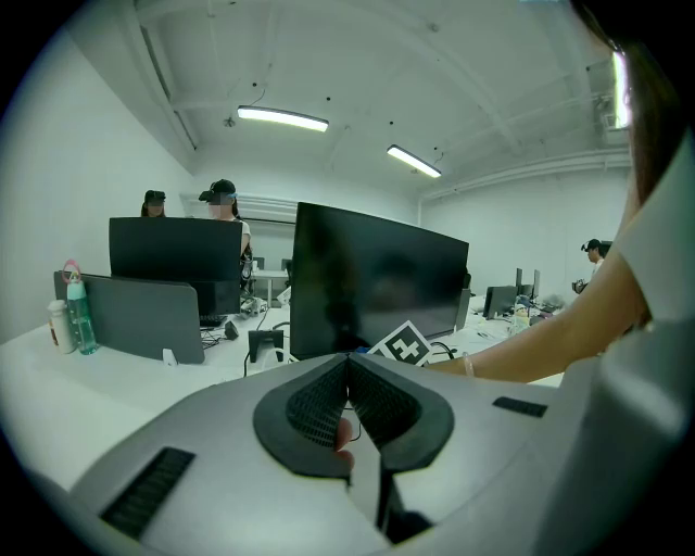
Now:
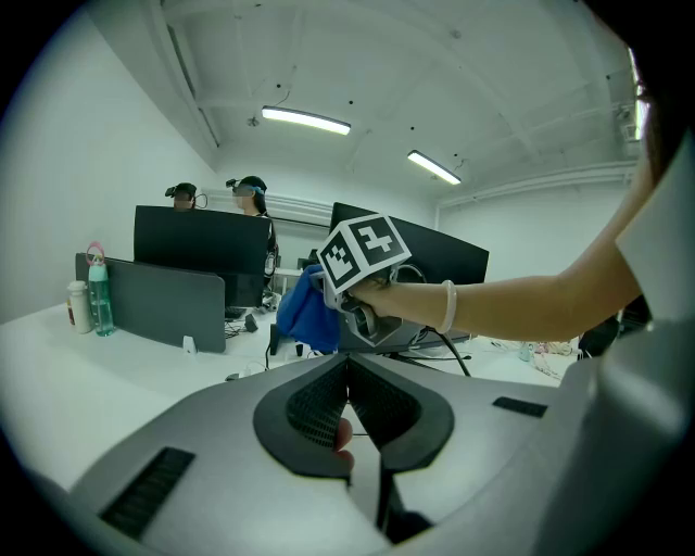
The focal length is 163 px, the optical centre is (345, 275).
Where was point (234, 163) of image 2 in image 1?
[211, 166]
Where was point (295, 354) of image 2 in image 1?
[276, 360]
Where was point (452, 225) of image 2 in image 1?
[434, 218]
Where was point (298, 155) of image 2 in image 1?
[276, 155]
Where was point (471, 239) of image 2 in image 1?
[451, 232]
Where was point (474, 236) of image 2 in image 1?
[454, 228]
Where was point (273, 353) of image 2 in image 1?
[253, 360]
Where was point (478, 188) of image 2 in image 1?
[459, 180]
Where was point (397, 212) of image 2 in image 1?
[378, 207]
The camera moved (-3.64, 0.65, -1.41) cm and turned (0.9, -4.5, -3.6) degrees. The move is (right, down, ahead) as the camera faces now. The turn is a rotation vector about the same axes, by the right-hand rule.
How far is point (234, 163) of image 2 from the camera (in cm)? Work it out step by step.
Same point in image 1: (211, 166)
Lens distortion: too large to triangulate
Depth ≈ 244.7 cm
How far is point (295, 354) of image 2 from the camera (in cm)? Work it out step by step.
Same point in image 1: (276, 360)
Lens distortion: too large to triangulate
Depth ≈ 51.0 cm
